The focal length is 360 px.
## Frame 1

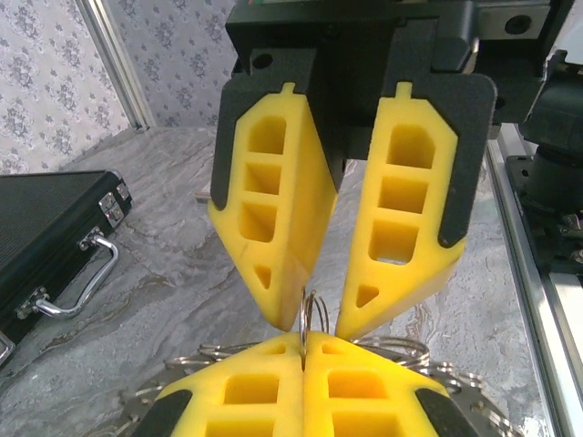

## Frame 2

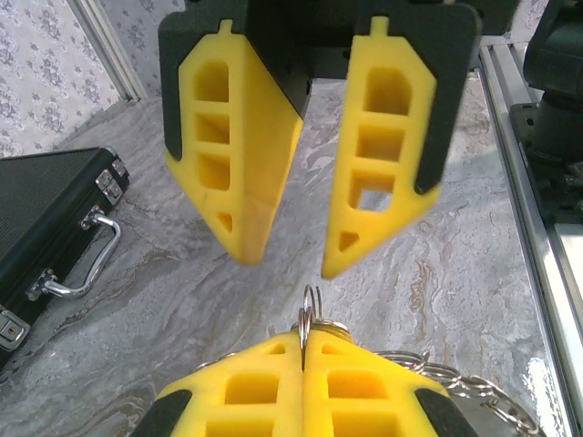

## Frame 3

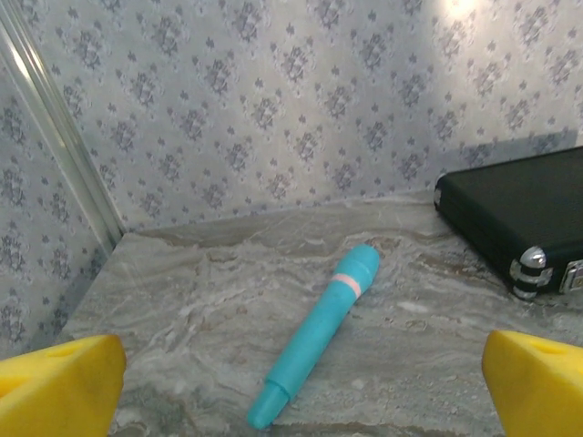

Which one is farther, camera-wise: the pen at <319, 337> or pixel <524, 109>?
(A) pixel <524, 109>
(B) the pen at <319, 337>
(A) pixel <524, 109>

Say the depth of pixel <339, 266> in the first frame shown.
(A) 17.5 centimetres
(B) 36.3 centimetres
(B) 36.3 centimetres

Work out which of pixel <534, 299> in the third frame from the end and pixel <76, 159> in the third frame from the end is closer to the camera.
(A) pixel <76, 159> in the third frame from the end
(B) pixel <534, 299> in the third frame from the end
(B) pixel <534, 299> in the third frame from the end

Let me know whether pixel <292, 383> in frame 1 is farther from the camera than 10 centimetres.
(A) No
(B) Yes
(A) No

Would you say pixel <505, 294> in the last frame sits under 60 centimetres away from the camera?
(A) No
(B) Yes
(B) Yes

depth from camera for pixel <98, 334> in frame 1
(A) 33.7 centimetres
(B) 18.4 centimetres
(A) 33.7 centimetres

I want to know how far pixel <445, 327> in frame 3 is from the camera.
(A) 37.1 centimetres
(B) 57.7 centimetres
(A) 37.1 centimetres

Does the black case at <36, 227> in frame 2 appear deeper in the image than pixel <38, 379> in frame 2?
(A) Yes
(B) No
(A) Yes

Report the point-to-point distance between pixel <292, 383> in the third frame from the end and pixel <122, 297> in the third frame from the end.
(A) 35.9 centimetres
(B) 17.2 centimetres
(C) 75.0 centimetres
(A) 35.9 centimetres

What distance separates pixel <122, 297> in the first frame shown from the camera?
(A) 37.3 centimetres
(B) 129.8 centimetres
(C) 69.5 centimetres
(A) 37.3 centimetres

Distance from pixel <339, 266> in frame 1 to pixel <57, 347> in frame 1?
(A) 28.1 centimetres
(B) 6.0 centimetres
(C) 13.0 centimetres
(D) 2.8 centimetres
(A) 28.1 centimetres

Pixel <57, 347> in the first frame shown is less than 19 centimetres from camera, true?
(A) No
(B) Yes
(A) No

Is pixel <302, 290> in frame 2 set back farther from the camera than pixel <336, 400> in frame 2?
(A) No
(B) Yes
(B) Yes

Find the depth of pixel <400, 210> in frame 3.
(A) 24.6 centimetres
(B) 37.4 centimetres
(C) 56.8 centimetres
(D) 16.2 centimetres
(C) 56.8 centimetres

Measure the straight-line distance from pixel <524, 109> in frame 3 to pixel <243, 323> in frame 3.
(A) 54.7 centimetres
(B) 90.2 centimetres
(A) 54.7 centimetres

